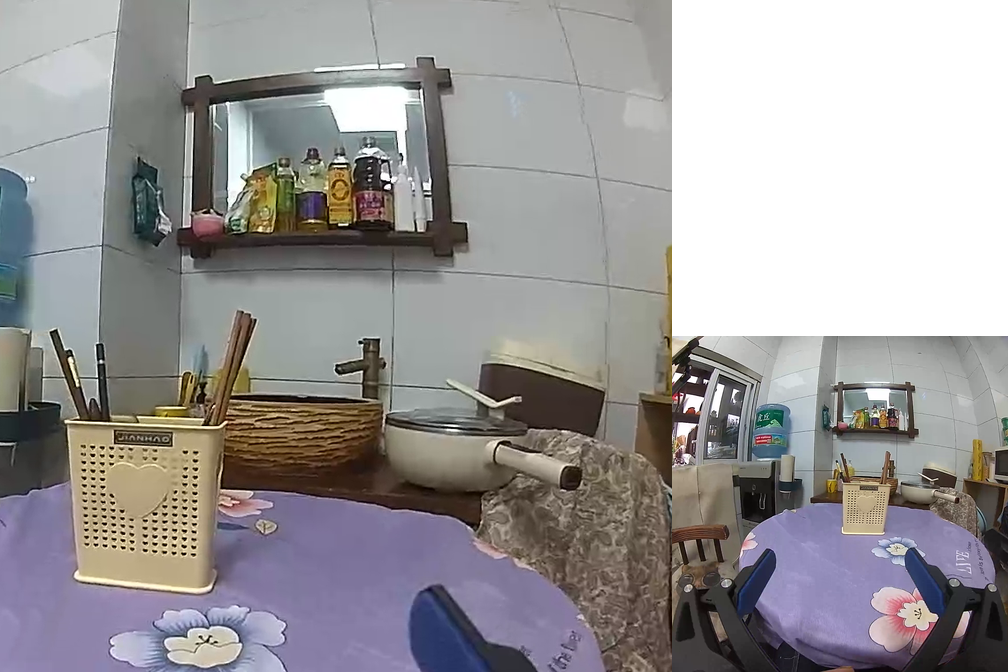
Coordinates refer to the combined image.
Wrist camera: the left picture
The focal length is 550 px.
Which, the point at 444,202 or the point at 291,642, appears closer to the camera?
the point at 291,642

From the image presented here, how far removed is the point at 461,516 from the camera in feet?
2.892

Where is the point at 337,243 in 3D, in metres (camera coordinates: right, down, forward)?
(0.010, -0.237, 1.391)

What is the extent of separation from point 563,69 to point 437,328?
893mm

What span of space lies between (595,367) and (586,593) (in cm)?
51.1

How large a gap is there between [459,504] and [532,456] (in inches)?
6.80

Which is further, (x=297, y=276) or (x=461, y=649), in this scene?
(x=297, y=276)

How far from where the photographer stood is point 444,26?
56.21 inches

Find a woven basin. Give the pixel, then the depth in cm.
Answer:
[305,430], 98.5 cm

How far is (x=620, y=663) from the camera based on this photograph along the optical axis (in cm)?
77.8

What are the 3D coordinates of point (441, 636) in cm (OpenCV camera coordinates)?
(2.5, 5.8, 9.7)

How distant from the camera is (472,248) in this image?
4.536ft

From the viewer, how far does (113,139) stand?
114.7cm

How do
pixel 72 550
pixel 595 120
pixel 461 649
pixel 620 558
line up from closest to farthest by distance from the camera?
pixel 461 649
pixel 72 550
pixel 620 558
pixel 595 120

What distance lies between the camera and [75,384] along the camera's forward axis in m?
0.441

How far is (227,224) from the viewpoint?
1.397 metres

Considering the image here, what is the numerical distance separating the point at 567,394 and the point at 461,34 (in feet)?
3.459

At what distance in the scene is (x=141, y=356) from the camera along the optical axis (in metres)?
1.268
